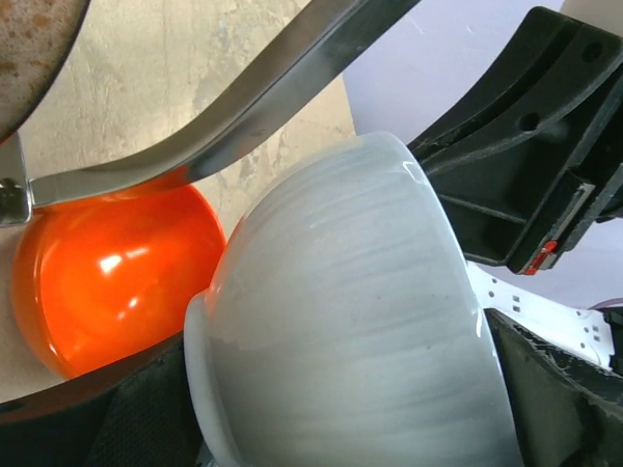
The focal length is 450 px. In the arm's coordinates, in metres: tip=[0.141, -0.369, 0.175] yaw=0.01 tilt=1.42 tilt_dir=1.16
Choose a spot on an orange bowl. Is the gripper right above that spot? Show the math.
Orange bowl: at (117, 259)
Where the gripper would land: (74, 330)
Offset right in the image ≈ 0.021 m
Offset up in the image ≈ 0.038 m
Image right, in the arm's axes = (cos(yaw), sin(yaw)) = (cos(0.01), sin(0.01)) = (1.000, 0.010)
Image up, in the arm's axes = (-sin(yaw), cos(yaw)) = (-0.010, 1.000)
Move = offset right × image right + offset up × image up = 0.021 × (1.000, 0.010) + 0.038 × (-0.010, 1.000) = (0.021, 0.038) m
New position = tip + move = (0.141, -0.369) + (0.021, 0.038) = (0.162, -0.331) m
Distance to move = √(0.021² + 0.038²) = 0.043 m
Lined up (within 0.02 m)? 0.043 ≥ 0.02, so no
